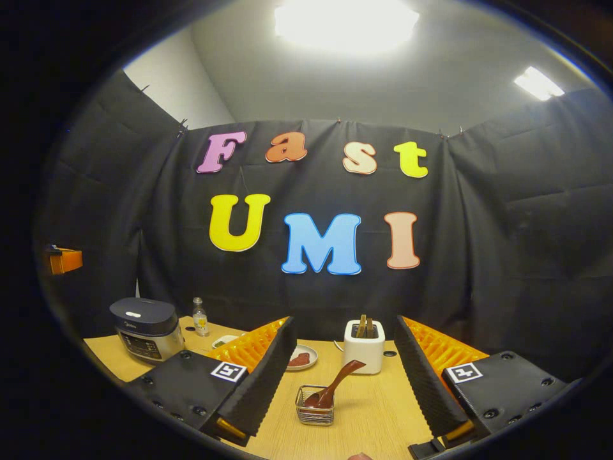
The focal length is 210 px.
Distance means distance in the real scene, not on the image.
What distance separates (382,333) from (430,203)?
2.627ft

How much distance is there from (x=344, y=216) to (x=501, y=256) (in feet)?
2.671

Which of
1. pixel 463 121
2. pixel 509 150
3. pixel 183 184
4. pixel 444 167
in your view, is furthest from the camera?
pixel 463 121

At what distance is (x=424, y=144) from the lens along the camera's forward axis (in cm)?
104.3

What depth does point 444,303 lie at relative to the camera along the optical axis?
2.562 feet

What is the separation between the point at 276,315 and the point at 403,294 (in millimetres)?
630

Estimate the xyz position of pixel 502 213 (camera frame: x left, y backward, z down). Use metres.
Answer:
(-0.916, -0.624, -0.100)

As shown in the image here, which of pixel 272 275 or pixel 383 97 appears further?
pixel 383 97

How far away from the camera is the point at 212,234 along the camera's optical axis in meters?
0.992

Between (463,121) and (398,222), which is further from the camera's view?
(463,121)

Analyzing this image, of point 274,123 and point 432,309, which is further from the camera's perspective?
point 274,123

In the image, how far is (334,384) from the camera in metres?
0.287

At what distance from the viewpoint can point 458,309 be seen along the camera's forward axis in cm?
74.8

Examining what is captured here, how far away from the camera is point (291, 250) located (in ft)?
3.158

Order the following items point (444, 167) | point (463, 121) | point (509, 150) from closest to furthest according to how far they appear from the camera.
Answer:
1. point (509, 150)
2. point (444, 167)
3. point (463, 121)

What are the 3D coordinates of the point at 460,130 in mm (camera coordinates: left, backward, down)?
(-1020, -947, -821)

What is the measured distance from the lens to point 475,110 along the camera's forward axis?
1.375 metres

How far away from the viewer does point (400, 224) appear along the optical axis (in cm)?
92.6

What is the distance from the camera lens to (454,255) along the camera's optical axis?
2.699 feet

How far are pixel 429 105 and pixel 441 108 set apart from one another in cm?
16.3

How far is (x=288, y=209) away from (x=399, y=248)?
0.583 meters

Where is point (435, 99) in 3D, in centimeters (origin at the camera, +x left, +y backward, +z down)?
(-138.0, -153.5, -177.7)

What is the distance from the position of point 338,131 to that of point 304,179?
1.426ft
